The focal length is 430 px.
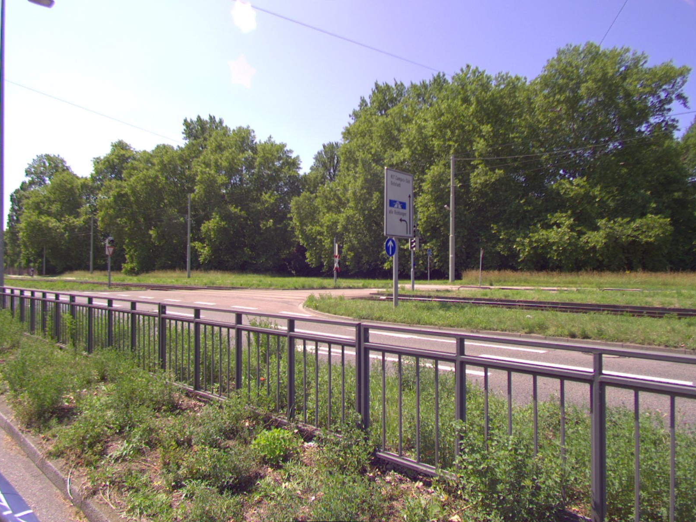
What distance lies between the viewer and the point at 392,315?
1297 centimetres

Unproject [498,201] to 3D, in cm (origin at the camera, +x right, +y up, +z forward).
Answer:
(1467, 566, 4313)

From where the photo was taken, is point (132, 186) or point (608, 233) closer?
point (608, 233)

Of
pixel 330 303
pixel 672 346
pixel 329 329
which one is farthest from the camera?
pixel 330 303

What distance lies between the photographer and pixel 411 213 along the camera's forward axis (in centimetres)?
1452

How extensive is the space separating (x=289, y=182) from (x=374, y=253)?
2996 centimetres

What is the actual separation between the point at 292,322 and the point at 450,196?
105 feet

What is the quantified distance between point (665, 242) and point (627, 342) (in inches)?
1395

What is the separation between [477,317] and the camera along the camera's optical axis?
11.7m

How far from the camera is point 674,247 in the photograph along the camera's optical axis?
39653mm

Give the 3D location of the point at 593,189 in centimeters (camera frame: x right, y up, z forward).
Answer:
(2197, 620, 3965)

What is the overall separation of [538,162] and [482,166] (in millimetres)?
6922

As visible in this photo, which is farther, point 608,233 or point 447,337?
point 608,233

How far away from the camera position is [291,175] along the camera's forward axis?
232 feet

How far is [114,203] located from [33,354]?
67.1 meters

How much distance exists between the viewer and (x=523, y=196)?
45.8 metres

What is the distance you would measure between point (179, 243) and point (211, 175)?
1112cm

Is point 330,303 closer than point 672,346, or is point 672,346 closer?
point 672,346

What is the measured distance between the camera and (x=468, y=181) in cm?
4309

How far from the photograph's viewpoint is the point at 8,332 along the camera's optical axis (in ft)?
22.9

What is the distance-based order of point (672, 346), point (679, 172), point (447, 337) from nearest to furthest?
point (672, 346) → point (447, 337) → point (679, 172)

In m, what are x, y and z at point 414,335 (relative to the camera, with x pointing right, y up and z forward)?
(1.63, -1.79, 10.76)

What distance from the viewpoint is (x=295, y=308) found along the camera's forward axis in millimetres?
17470
